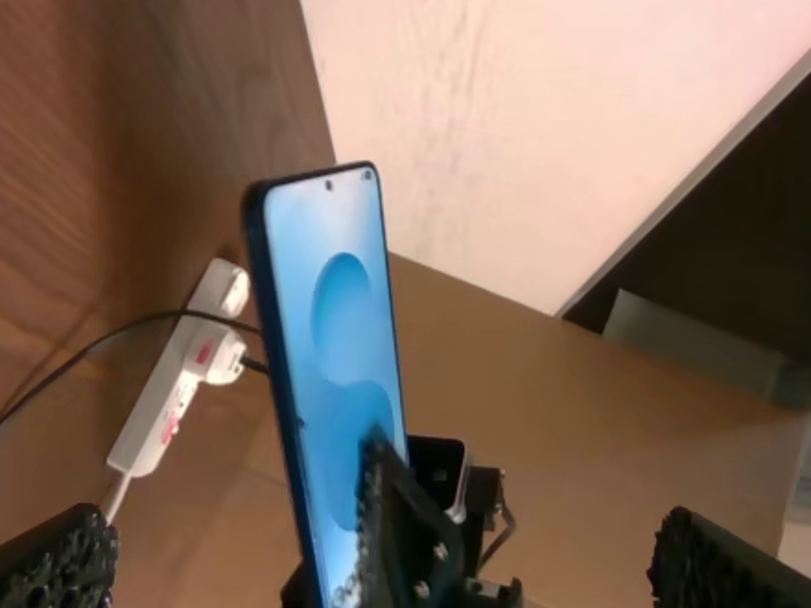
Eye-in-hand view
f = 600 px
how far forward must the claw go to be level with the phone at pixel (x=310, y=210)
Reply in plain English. 113mm forward.
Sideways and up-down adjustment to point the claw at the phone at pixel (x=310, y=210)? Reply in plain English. About 25mm to the left and 23mm up.
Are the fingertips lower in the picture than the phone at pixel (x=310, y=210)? Yes.
